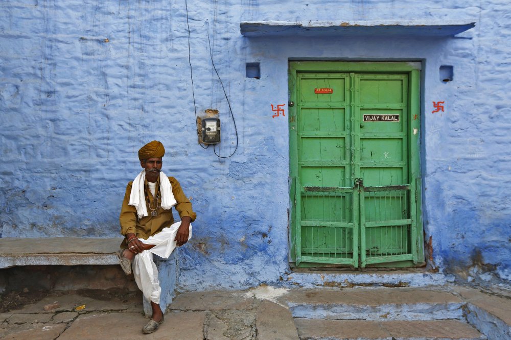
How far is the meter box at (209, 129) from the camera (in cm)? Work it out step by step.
Endpoints: (210, 117), (210, 144)
Actual size ≈ 26.1 cm
Size in the image = 144 - 117 = 27 px
Focal length ≈ 400 px
Depth = focal length × actual size / size in the image = 400 × 26.1 / 27 = 386.7 cm
